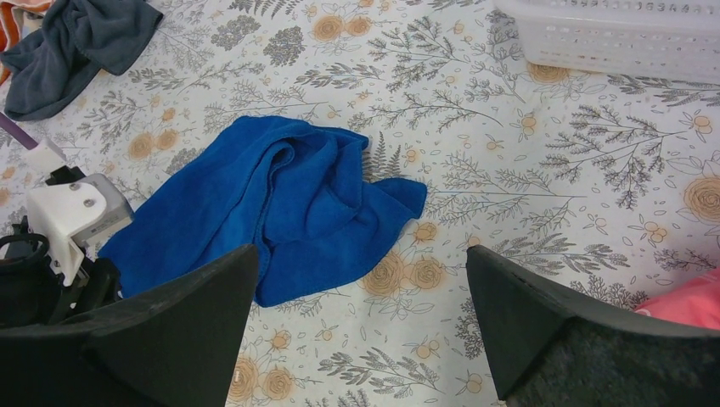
distance from camera to the grey towel seen at column 69, row 42	52.2 cm.
the spot at pixel column 313, row 83 vs the spot at pixel column 470, row 223 nearer	The spot at pixel column 470, row 223.
dist the spot at pixel column 578, row 74 to the spot at pixel column 42, row 292	49.3 cm.
the spot at pixel column 42, row 292 depth estimate	26.6 cm.
the spot at pixel column 365, row 129 minus the spot at pixel column 287, row 172 depth	5.4 cm.
Euclidean the grey towel seen at column 69, row 42–the spot at pixel column 287, row 172	44.2 cm.
d(the spot at pixel column 313, row 83, the spot at pixel column 470, row 223)	24.7 cm.
true distance the spot at pixel column 245, row 159 to the spot at pixel column 365, row 129	13.0 cm.
